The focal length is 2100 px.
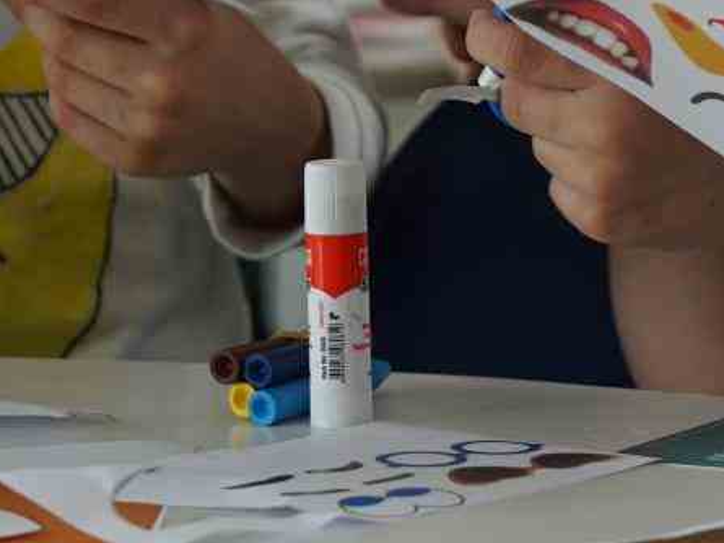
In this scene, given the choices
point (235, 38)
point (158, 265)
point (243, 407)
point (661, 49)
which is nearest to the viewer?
point (661, 49)

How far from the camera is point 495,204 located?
139cm

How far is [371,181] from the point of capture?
135 cm

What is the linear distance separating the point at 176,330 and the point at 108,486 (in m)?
0.54

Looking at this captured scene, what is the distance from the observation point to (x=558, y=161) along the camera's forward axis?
945 millimetres

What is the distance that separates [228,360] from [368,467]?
0.14m

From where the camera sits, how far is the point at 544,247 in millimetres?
1414

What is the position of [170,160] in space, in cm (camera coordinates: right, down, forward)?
(-11, -6, 117)

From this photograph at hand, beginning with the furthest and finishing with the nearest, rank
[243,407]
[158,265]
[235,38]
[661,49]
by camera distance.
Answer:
[158,265], [235,38], [243,407], [661,49]

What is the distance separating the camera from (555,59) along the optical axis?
3.04ft

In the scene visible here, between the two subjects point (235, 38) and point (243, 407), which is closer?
point (243, 407)

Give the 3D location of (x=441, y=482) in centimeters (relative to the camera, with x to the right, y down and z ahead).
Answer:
(3, 8, 84)

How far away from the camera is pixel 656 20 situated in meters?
0.82

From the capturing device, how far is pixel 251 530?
769 millimetres

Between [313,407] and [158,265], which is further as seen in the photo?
[158,265]

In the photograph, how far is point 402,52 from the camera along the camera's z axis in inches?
80.9

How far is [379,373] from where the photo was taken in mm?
1020

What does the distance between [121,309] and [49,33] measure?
29 centimetres

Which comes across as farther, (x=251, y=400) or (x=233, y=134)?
(x=233, y=134)

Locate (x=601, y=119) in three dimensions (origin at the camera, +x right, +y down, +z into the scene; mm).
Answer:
(104, -66, 914)

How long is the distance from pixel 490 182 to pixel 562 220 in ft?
0.18

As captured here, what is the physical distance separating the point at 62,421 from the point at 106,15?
0.23 meters

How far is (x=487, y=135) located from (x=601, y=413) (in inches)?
18.2
